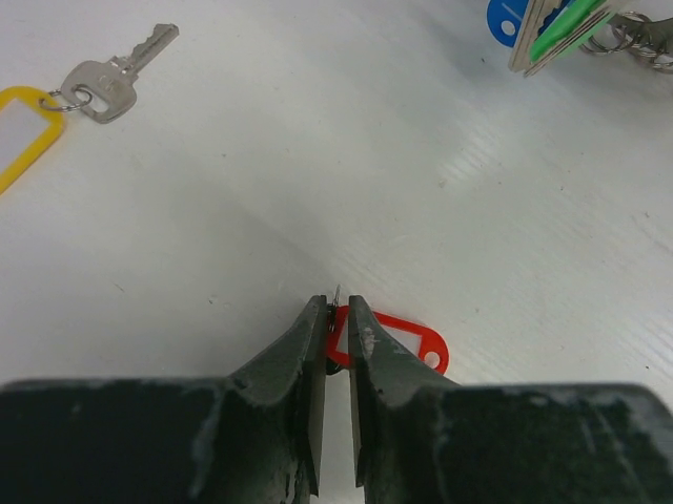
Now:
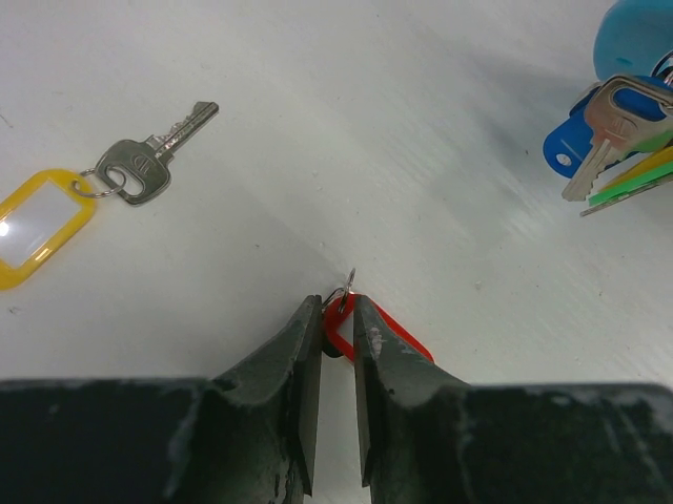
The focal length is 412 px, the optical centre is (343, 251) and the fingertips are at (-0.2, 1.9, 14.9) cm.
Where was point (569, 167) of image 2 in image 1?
[513, 35]
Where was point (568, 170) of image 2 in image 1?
[512, 39]
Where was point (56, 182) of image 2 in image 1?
[23, 99]
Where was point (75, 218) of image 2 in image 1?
[44, 135]
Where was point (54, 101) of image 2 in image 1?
[15, 27]
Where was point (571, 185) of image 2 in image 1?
[514, 54]
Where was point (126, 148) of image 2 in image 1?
[91, 68]
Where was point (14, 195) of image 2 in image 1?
out of view
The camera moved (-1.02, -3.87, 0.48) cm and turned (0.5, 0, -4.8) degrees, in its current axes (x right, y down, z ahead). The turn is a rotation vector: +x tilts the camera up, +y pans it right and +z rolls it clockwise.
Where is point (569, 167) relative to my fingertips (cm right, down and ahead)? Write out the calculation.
Match in image 1: (513, 35)
Lens distortion: small
With the camera's turn undone = (513, 35) rotated by (-0.5, 0, 4.8) degrees = (530, 54)
Parallax in y = 54 − 167 = -113 px
Pixels from centre = 54 − 251 = -197 px
Depth = (focal length × move down − pixels from centre × move ahead) / parallax = (412 × (-3.87) − (-197) × 0.48) / (-113) = (-1594.44 − (-94.56)) / (-113) = -1499.88 / (-113) = 13.3 cm
Right of the camera = (x − centre x) × depth / focal length = (569 − 343) × 13.3 / 412 = 7.3 cm
Down from the camera = (y − centre y) × depth / focal length = (167 − 251) × 13.3 / 412 = -2.7 cm
From the fingertips = (right, down, depth) − fingertips = (7.3, -2.7, 13.3) − (-0.2, 1.9, 14.9) = (7.5, -4.6, -1.6) cm
Is that point where the fingertips would close? no
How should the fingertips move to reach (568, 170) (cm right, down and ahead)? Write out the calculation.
Match in image 1: (512, 39)
Lens distortion: small
With the camera's turn undone = (512, 39) rotated by (-0.5, 0, 4.8) degrees = (528, 58)
Parallax in y = 58 − 170 = -112 px
Pixels from centre = 58 − 251 = -193 px
Depth = (focal length × move down − pixels from centre × move ahead) / parallax = (412 × (-3.87) − (-193) × 0.48) / (-112) = (-1594.44 − (-92.64)) / (-112) = -1501.8 / (-112) = 13.4 cm
Right of the camera = (x − centre x) × depth / focal length = (568 − 343) × 13.4 / 412 = 7.3 cm
Down from the camera = (y − centre y) × depth / focal length = (170 − 251) × 13.4 / 412 = -2.6 cm
From the fingertips = (right, down, depth) − fingertips = (7.3, -2.6, 13.4) − (-0.2, 1.9, 14.9) = (7.5, -4.5, -1.5) cm
Is that point where the fingertips would close? no
